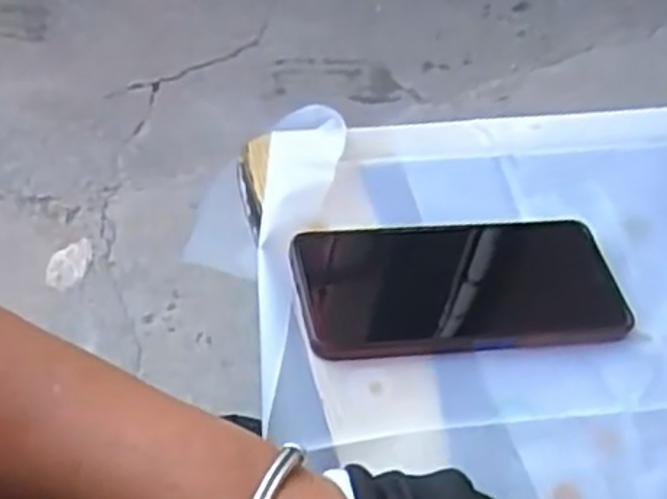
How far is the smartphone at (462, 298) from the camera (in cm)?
46.6
